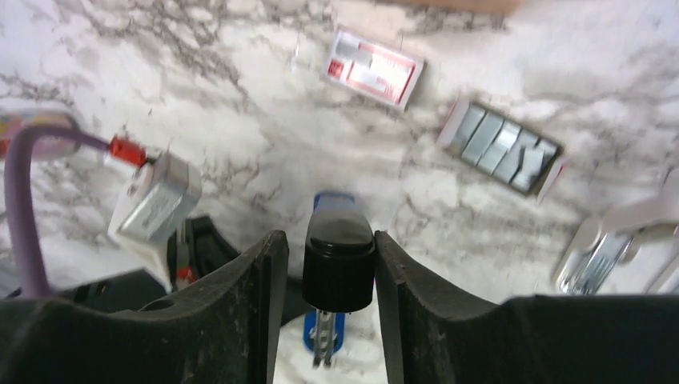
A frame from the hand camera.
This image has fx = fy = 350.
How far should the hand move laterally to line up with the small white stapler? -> right 0.191 m
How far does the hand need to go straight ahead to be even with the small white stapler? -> 0.041 m
